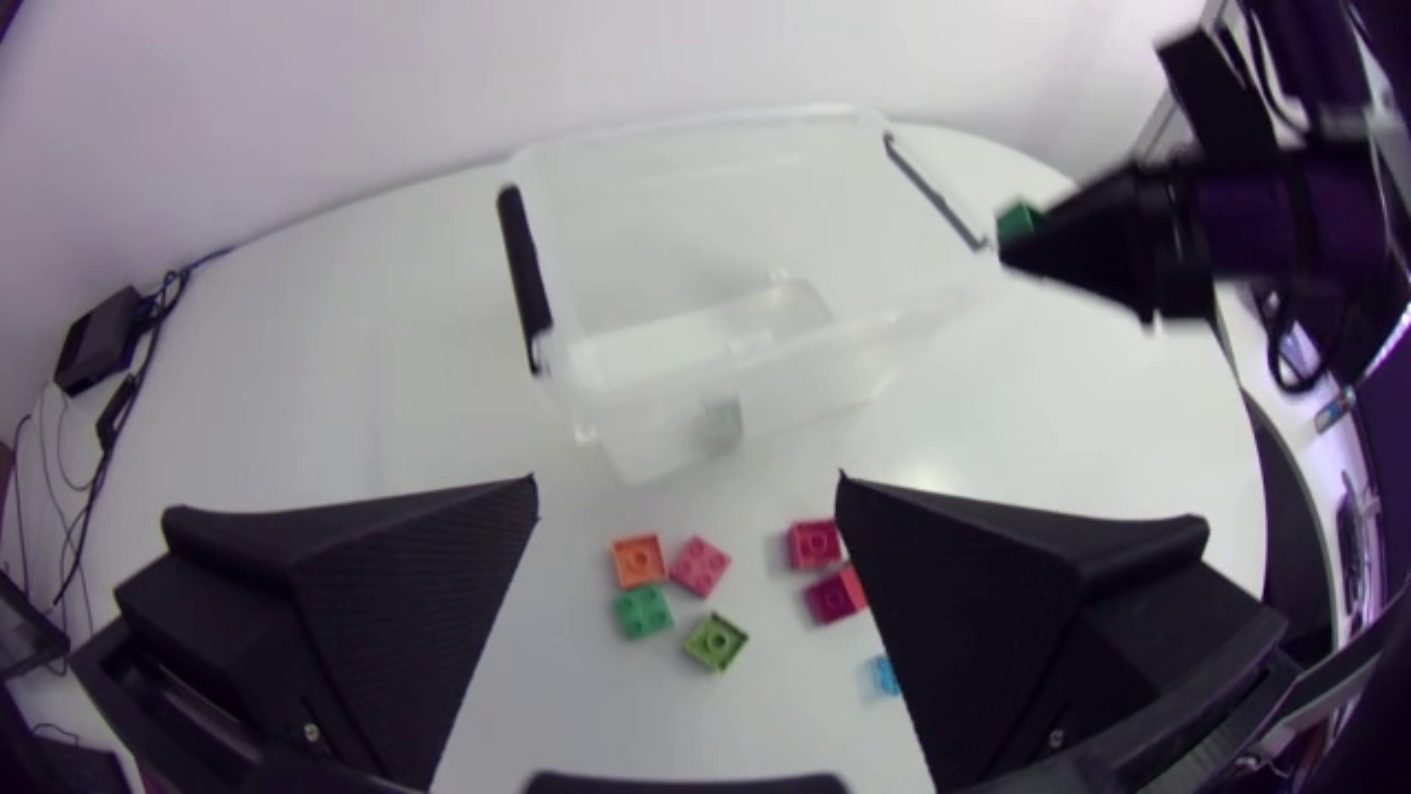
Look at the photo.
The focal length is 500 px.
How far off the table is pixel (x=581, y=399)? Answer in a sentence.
It's 17.6 cm up.

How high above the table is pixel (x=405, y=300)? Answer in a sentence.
Its height is 0.0 cm.

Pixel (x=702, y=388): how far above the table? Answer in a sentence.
It's 17.2 cm up.

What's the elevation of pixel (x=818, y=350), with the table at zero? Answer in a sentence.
Its height is 17.2 cm.

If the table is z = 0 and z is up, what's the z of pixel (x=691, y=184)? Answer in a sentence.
Its height is 13.1 cm.

